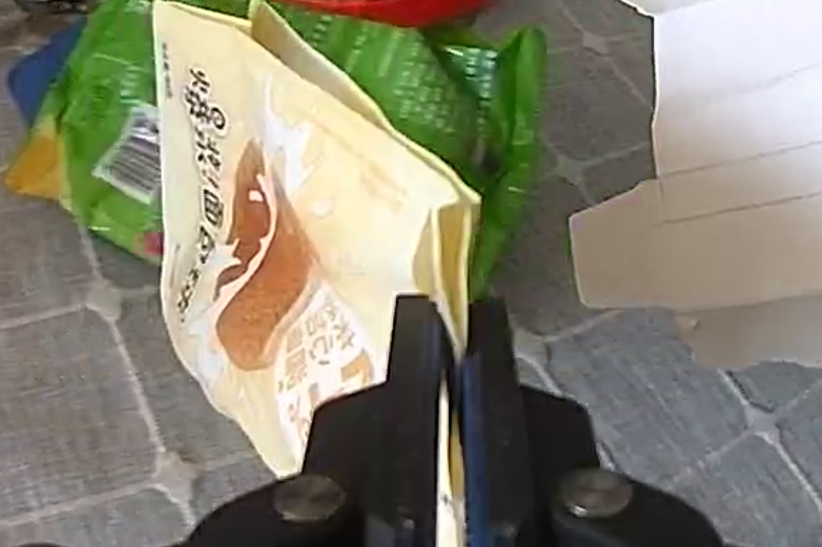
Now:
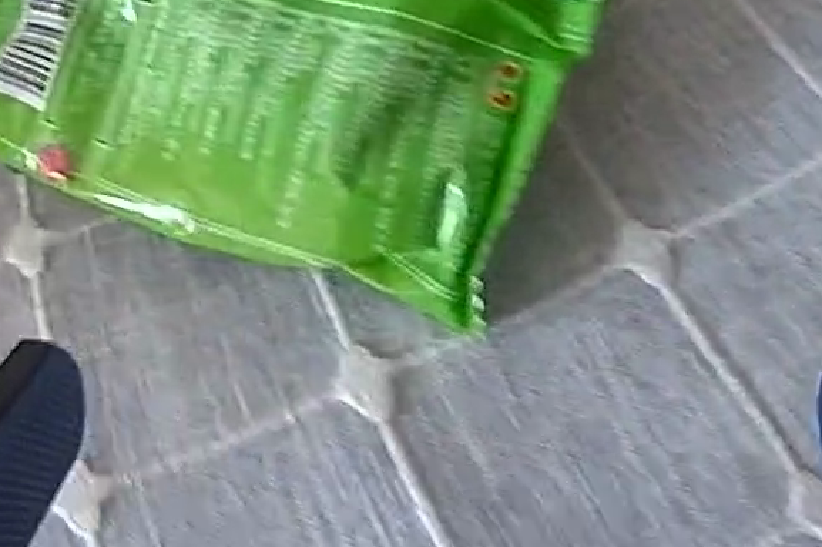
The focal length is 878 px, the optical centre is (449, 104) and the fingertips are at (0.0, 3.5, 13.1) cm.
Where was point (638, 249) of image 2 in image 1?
[525, 345]
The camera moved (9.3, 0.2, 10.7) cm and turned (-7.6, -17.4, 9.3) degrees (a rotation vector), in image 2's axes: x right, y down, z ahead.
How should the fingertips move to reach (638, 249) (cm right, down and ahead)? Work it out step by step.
Same point in image 1: (525, 345)
Lens distortion: small
Corrected for the turn = (525, 345) rotated by (7.6, 17.4, -9.3) degrees = (835, 199)
Shift in x = 835 - 638 = 197 px
Pixels from centre = 835 - 449 = 386 px
Depth = (focal length × move right - pixels from centre × move ahead) / shift = (878 × 9.3 - 386 × 10.7) / 197 = (8165.4 - 4130.2) / 197 = 4035.2 / 197 = 20.5 cm
Right of the camera = (x - centre x) × depth / focal length = (638 - 449) × 20.5 / 878 = 4.4 cm
Down from the camera = (y - centre y) × depth / focal length = (249 - 104) × 20.5 / 878 = 3.4 cm
From the fingertips = (right, down, depth) - fingertips = (4.4, 3.4, 20.5) - (0.0, 3.5, 13.1) = (4.4, -0.1, 7.4) cm
Would the fingertips close on that exact spot? no
